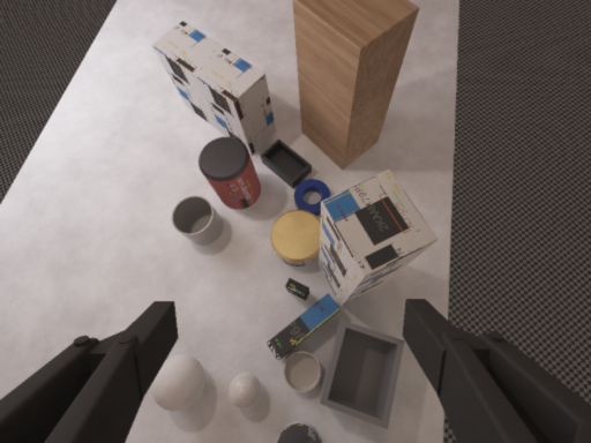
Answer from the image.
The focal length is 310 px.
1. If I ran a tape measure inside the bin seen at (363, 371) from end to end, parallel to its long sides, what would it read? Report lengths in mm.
86
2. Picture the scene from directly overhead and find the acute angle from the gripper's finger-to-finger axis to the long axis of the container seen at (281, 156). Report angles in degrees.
45
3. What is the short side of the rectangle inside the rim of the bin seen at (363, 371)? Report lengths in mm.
66
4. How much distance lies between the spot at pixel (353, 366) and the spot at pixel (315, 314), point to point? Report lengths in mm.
88
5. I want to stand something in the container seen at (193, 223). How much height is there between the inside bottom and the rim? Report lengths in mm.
53
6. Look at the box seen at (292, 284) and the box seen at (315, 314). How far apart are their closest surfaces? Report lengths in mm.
14
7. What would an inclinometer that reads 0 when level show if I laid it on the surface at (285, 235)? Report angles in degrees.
0
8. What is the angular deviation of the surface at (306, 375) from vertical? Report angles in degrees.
90
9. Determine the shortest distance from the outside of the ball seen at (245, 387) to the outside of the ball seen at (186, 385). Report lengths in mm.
34
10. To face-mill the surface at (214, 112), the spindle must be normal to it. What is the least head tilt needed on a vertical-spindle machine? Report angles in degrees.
90
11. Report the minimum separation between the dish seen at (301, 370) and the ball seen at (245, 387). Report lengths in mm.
33
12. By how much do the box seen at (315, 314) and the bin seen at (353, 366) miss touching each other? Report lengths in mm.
12
